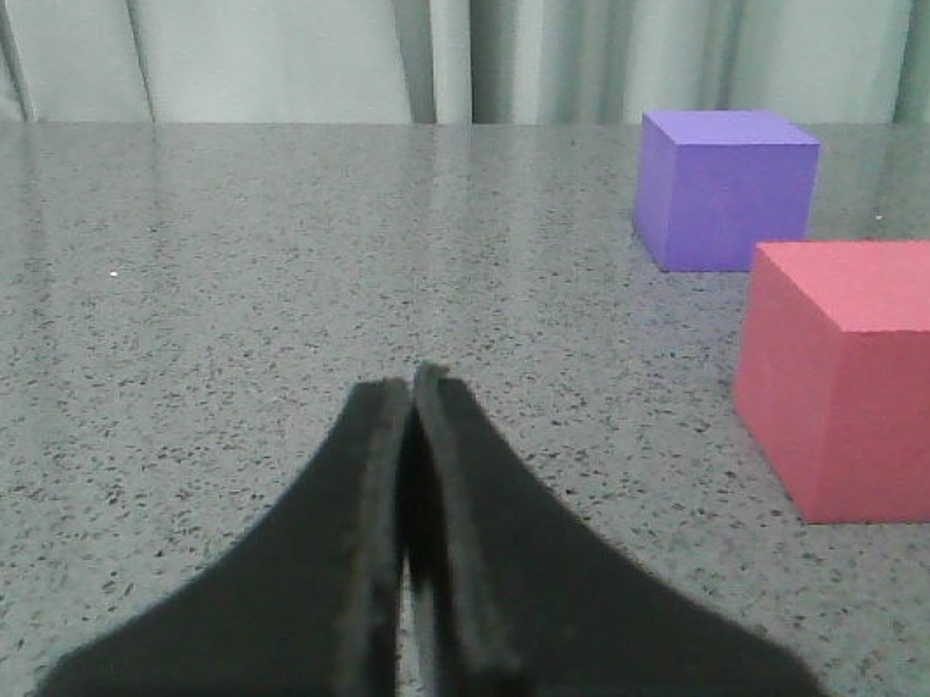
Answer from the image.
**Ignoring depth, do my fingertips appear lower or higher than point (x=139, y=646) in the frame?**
Higher

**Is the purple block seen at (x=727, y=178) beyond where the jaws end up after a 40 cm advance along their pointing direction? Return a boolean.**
False

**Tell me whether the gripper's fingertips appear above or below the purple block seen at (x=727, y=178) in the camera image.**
Below

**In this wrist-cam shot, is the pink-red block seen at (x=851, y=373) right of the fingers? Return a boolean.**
True

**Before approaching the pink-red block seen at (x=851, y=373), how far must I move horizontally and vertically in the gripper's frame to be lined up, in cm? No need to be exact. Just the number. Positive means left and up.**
-11, -4

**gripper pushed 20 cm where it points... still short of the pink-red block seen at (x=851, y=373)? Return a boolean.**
False

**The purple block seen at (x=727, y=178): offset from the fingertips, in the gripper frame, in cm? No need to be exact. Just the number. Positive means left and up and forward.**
-14, -3, 26

